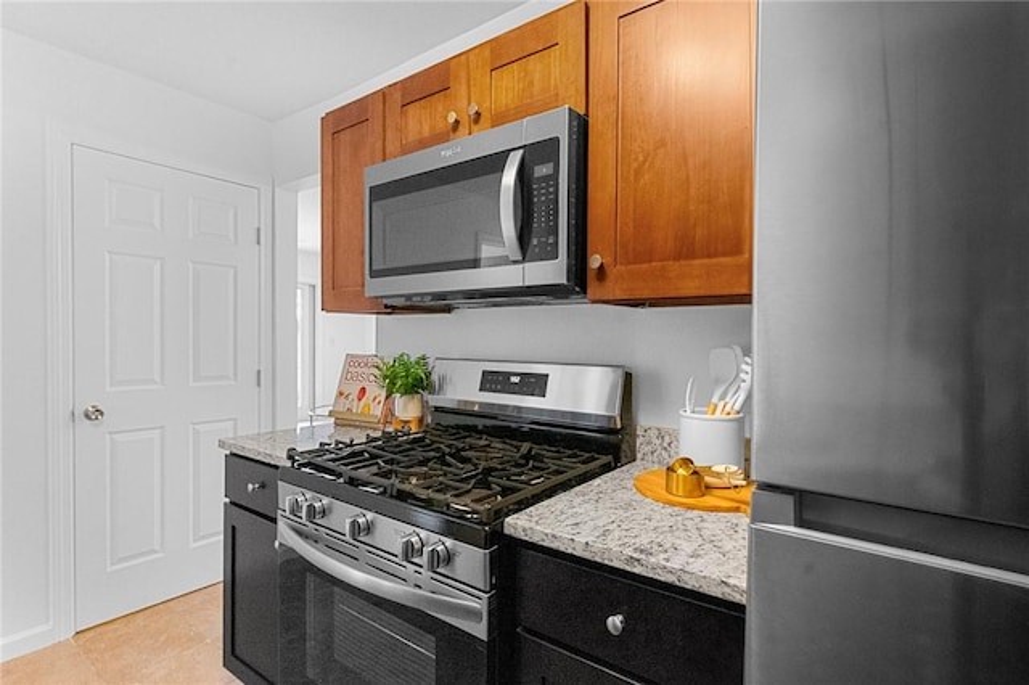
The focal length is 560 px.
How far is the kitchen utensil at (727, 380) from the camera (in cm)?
144.4
